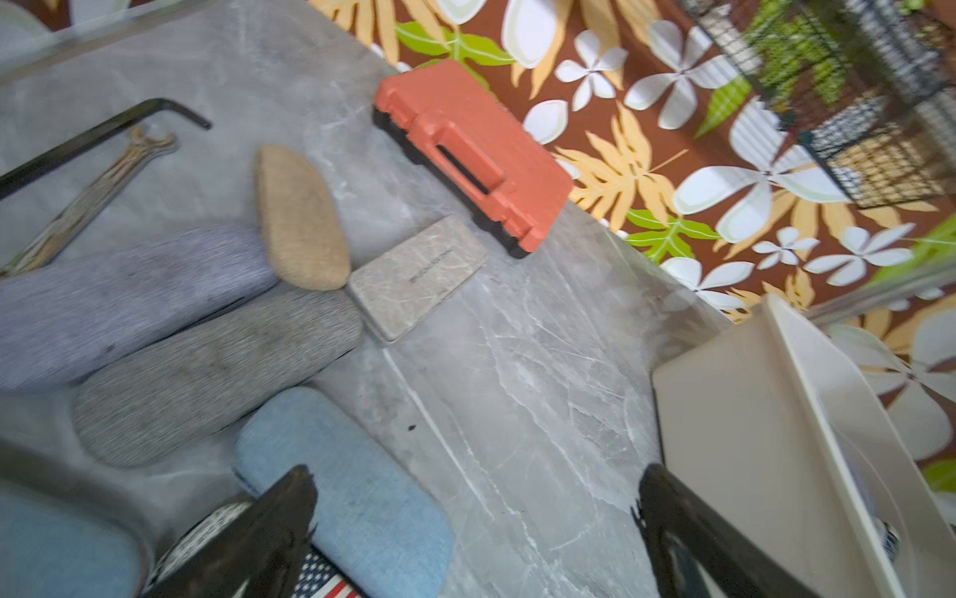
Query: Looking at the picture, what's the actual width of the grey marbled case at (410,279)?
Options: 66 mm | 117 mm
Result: 66 mm
